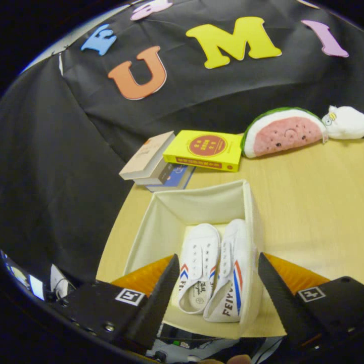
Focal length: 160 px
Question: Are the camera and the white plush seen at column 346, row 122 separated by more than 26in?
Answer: No

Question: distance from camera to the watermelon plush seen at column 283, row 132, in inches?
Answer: 15.2in

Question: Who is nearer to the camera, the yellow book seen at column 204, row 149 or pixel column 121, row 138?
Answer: The yellow book seen at column 204, row 149

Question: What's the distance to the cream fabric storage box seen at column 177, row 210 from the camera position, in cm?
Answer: 35.0cm

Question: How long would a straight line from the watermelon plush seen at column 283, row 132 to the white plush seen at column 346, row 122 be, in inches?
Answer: 9.6in

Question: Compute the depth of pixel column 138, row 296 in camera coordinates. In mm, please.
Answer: 72mm

